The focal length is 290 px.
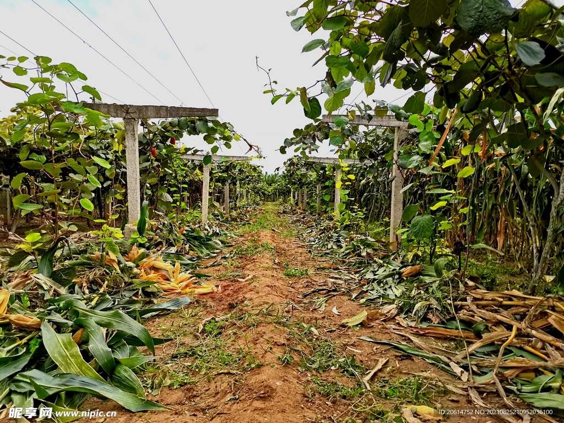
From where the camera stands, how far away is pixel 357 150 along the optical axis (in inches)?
202

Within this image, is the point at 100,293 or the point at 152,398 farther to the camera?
the point at 100,293

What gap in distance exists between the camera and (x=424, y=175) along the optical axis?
12.8 ft

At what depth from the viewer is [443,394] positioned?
1627 mm

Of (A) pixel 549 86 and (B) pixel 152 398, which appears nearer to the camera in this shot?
(A) pixel 549 86

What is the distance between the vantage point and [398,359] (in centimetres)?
201

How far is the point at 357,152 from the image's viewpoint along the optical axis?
552 centimetres

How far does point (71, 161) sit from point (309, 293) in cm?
266

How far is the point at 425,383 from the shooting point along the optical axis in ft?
5.62

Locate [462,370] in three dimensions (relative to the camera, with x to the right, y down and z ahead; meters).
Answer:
(1.10, 0.97, 1.76)

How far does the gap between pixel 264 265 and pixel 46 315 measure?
268cm

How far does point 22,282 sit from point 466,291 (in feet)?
12.3

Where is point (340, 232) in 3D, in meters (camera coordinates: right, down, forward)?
(1.24, 0.45, 6.20)

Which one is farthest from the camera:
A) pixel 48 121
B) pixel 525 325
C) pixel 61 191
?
pixel 61 191

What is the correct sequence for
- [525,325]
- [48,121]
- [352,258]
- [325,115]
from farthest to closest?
[352,258] → [325,115] → [48,121] → [525,325]

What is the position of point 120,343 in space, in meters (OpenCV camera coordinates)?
(-1.10, 0.90, 1.97)

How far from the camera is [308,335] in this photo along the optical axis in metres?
2.39

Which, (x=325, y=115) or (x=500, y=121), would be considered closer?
(x=500, y=121)

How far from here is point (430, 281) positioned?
282 centimetres

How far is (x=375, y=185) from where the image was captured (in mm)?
6699

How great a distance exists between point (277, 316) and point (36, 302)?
1948mm

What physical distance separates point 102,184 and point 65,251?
3542 millimetres

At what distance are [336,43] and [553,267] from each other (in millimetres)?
2506
